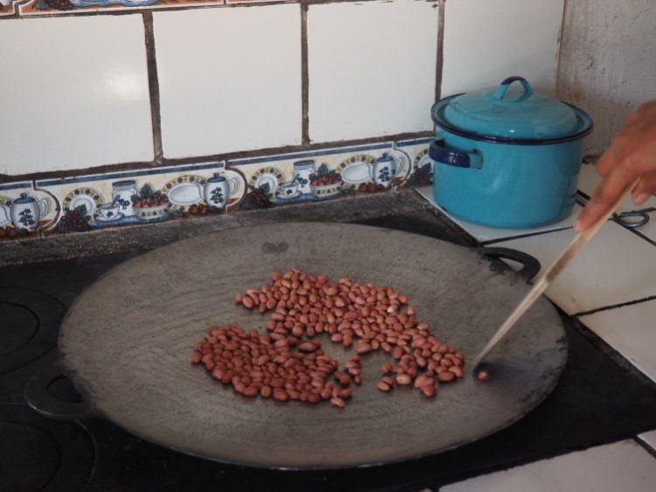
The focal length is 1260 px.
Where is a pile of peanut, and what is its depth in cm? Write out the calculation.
Pixel: (331, 318)
Opposite edges: (199, 344), (462, 357)
Size in pixels = sqrt((462 - 199)^2 + (357 - 344)^2) = 263 px
Real size ≈ 28.7 cm
Distance = focal length * real size / size in pixels = 1260 * 28.7 / 263 = 137.5 cm
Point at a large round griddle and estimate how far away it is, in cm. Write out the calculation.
Pixel: (273, 433)
Opposite edges: (59, 346), (563, 349)
Size in pixels = sqrt((563 - 59)^2 + (349 - 346)^2) = 504 px
Real size ≈ 53.7 cm
Distance = focal length * real size / size in pixels = 1260 * 53.7 / 504 = 134.2 cm
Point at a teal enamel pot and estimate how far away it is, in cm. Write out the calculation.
Pixel: (507, 156)
Opposite edges: (429, 152), (581, 158)
Size in pixels = sqrt((581 - 429)^2 + (158 - 152)^2) = 152 px
Real size ≈ 19.3 cm
Distance = focal length * real size / size in pixels = 1260 * 19.3 / 152 = 160.0 cm
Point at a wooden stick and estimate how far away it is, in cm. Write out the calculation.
Pixel: (552, 274)
Opposite edges: (471, 365), (636, 179)
Size in pixels = sqrt((636 - 471)^2 + (365 - 179)^2) = 249 px
Real size ≈ 24.1 cm
Distance = focal length * real size / size in pixels = 1260 * 24.1 / 249 = 122.0 cm
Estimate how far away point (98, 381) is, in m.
1.29
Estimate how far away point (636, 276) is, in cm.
153.6
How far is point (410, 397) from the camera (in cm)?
130.3
